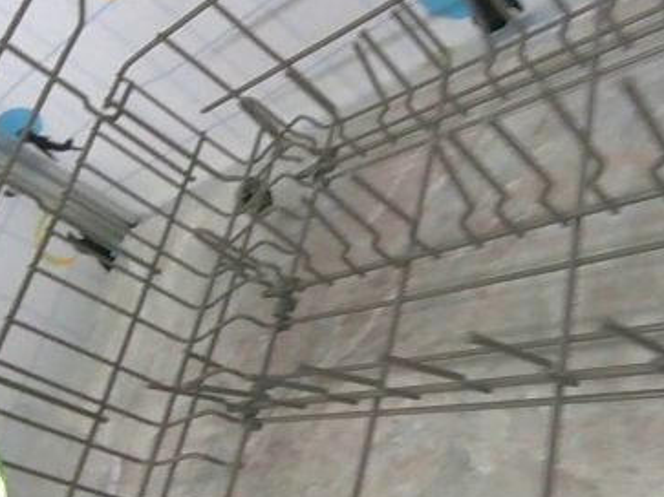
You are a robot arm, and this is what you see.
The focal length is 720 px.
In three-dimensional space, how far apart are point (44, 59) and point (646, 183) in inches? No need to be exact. 23
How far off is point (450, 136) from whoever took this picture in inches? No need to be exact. 19
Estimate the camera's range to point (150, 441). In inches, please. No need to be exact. 23
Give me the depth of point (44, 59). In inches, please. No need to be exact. 29
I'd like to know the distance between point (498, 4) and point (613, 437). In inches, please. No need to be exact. 14
